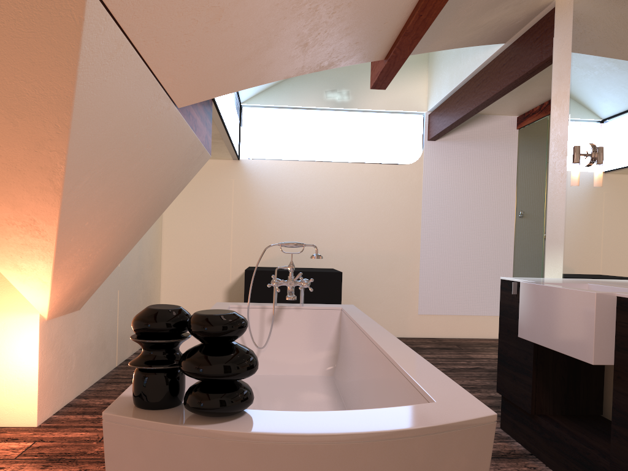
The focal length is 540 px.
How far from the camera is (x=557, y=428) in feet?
8.04

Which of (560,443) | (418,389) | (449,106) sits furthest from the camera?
(449,106)

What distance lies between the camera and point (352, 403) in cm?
231

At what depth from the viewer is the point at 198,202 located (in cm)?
587

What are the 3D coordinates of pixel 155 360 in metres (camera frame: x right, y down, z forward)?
(-0.32, 0.21, 1.09)

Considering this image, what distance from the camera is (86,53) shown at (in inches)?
54.7

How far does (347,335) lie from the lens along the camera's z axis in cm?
275

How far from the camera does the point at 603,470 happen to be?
2.11 metres

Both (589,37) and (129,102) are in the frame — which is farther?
(589,37)

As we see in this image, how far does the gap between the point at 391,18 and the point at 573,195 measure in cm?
140

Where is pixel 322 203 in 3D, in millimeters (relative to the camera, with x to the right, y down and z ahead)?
(98, -585, 5963)

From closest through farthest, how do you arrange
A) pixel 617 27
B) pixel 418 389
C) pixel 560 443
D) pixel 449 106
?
1. pixel 418 389
2. pixel 560 443
3. pixel 617 27
4. pixel 449 106

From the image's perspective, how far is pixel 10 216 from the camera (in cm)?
201

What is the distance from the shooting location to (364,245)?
19.7ft

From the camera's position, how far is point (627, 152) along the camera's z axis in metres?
2.53

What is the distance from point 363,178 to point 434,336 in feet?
6.38

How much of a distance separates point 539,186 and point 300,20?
4.24 meters

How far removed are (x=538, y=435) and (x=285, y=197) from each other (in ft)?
12.8

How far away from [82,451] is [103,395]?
946 millimetres

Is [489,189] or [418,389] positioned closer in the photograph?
[418,389]

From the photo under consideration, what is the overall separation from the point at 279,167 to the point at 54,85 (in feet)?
14.8

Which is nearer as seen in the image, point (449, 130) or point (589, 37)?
point (589, 37)

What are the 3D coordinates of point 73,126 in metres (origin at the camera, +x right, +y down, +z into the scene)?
(-0.71, -0.39, 1.60)
